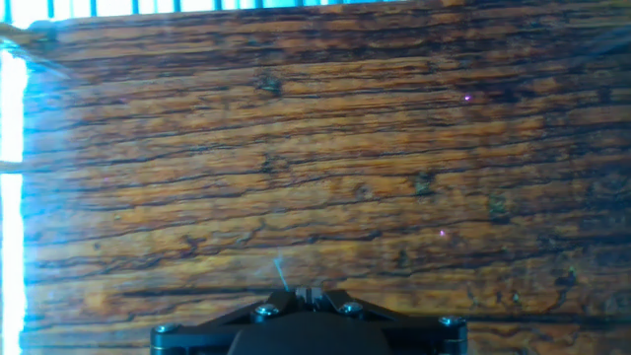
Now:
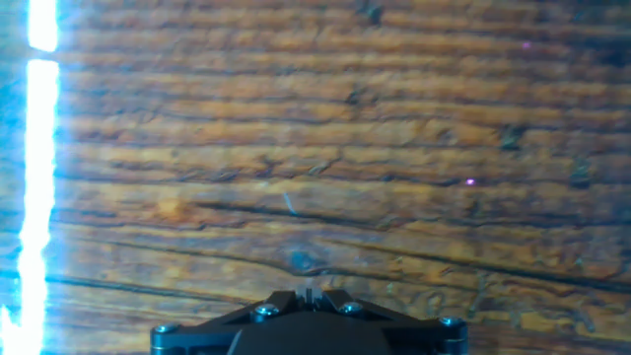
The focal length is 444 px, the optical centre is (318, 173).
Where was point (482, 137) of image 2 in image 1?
[395, 187]
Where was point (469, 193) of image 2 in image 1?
[394, 244]
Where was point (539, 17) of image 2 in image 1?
[427, 69]
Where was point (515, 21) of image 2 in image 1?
[405, 77]
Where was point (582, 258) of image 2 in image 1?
[518, 294]
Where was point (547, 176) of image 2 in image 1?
[466, 215]
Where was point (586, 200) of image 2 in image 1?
[509, 234]
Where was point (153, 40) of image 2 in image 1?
[67, 140]
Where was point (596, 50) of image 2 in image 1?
[487, 92]
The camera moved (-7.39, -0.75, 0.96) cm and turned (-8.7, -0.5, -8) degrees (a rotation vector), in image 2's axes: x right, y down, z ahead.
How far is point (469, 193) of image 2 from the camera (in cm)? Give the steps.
Same point in image 1: (394, 244)
Lens distortion: small
Without the rotation = (394, 244) rotated by (8.7, 0.5, 8) degrees = (391, 186)
Disparity in x = 391 − 469 = -78 px
Pixels from centre = 391 − 318 = 73 px
Depth = (focal length × move right − pixels from centre × move ahead) ÷ disparity = (444 × (-7.39) − 73 × 0.96) ÷ (-78) = (-3281.16 − 70.08) ÷ (-78) = -3351.24 ÷ (-78) = 43.0 cm
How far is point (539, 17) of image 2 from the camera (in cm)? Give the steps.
Same point in image 1: (427, 69)
Lens distortion: small
Without the rotation = (427, 69) rotated by (8.7, 0.5, 8) degrees = (455, 12)
Disparity in x = 455 − 539 = -84 px
Pixels from centre = 455 − 318 = 137 px
Depth = (focal length × move right − pixels from centre × move ahead) ÷ disparity = (444 × (-7.39) − 137 × 0.96) ÷ (-84) = (-3281.16 − 131.52) ÷ (-84) = -3412.68 ÷ (-84) = 40.6 cm
